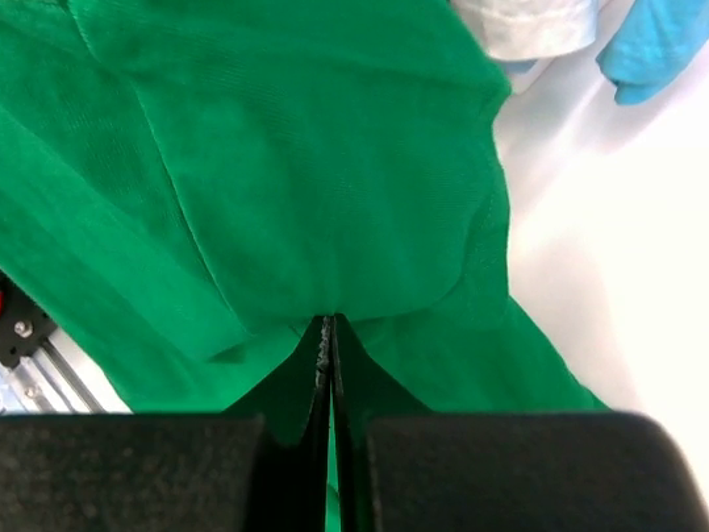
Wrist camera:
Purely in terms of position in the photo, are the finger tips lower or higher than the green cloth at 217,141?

The finger tips are lower in the photo.

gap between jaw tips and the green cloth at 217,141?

About 2.4 inches straight-line.

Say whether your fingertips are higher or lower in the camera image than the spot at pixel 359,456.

In the camera image, the fingertips appear higher than the spot at pixel 359,456.

